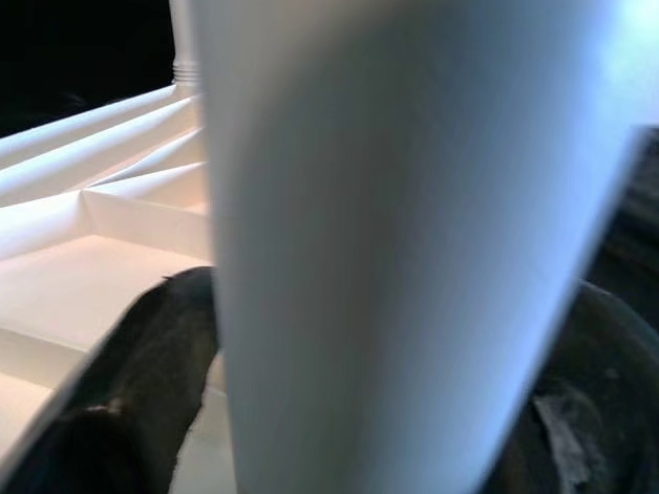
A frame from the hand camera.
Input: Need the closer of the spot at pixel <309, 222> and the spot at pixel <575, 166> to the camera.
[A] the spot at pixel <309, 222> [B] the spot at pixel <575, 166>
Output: [A] the spot at pixel <309, 222>
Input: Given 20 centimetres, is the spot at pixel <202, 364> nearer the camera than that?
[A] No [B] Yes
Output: [B] Yes
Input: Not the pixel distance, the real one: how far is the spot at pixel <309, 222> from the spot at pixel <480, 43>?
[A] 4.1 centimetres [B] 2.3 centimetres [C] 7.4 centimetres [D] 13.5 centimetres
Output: [B] 2.3 centimetres
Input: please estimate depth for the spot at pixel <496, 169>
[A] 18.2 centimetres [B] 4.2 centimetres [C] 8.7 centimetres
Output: [B] 4.2 centimetres
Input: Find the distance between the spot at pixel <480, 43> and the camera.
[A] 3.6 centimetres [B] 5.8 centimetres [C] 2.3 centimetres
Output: [A] 3.6 centimetres
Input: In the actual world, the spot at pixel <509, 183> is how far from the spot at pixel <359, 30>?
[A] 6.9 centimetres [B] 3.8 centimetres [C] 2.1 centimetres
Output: [C] 2.1 centimetres
